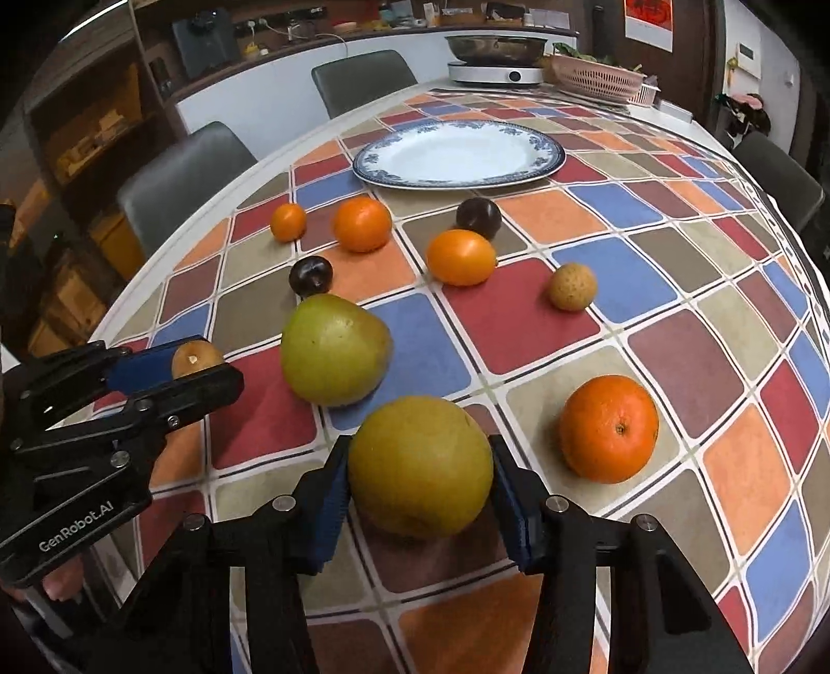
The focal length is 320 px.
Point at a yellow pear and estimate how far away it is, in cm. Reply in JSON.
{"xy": [420, 467], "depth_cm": 8.5}
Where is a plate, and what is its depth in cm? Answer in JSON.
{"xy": [545, 165], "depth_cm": 23.6}
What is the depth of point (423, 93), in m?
0.549
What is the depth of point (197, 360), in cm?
11.1
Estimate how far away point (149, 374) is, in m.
0.109
